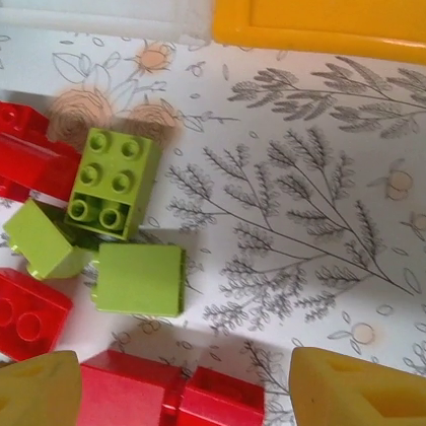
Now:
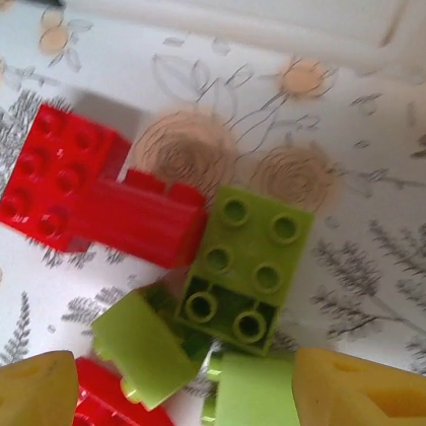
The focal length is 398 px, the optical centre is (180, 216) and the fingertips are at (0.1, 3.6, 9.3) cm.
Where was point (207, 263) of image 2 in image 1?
[80, 180]
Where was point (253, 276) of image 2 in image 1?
[110, 185]
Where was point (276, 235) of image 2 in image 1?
[122, 154]
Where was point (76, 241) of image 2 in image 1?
[12, 190]
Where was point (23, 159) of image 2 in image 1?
out of view
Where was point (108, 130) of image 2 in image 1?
[24, 108]
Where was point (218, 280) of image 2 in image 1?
[88, 191]
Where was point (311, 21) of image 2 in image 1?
[131, 13]
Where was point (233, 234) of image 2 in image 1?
[96, 159]
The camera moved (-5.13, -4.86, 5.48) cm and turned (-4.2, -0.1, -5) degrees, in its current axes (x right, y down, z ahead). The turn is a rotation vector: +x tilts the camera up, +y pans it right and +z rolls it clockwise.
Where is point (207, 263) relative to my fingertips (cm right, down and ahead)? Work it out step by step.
Same point in image 1: (80, 180)
Lens distortion: small
Without the rotation = (80, 180) rotated by (4.2, 0.1, 5) degrees = (85, 142)
Disparity in x = 85 - 207 = -122 px
Pixels from centre = 85 - 180 = -95 px
Depth = (focal length * move right - pixels from centre * move ahead) / disparity = (398 * (-5.13) - (-95) * 5.48) / (-122) = (-2041.74 - (-520.6)) / (-122) = -1521.14 / (-122) = 12.5 cm
Right of the camera = (x - centre x) * depth / focal length = (207 - 180) * 12.5 / 398 = 0.8 cm
Down from the camera = (y - centre y) * depth / focal length = (263 - 216) * 12.5 / 398 = 1.5 cm
From the fingertips = (right, down, depth) - fingertips = (0.8, 1.5, 12.5) - (0.1, 3.6, 9.3) = (0.7, -2.1, 3.2) cm
Is that point where the fingertips would close? no
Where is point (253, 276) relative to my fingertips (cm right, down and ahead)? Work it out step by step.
Same point in image 1: (110, 185)
Lens distortion: small
Without the rotation = (110, 185) rotated by (4.2, 0.1, 5) degrees = (114, 149)
Disparity in x = 114 - 253 = -139 px
Pixels from centre = 114 - 180 = -66 px
Depth = (focal length * move right - pixels from centre * move ahead) / disparity = (398 * (-5.13) - (-66) * 5.48) / (-139) = (-2041.74 - (-361.68)) / (-139) = -1680.06 / (-139) = 12.1 cm
Right of the camera = (x - centre x) * depth / focal length = (253 - 180) * 12.1 / 398 = 2.2 cm
Down from the camera = (y - centre y) * depth / focal length = (276 - 216) * 12.1 / 398 = 1.8 cm
From the fingertips = (right, down, depth) - fingertips = (2.2, 1.8, 12.1) - (0.1, 3.6, 9.3) = (2.1, -1.8, 2.8) cm
Is that point where the fingertips would close? no
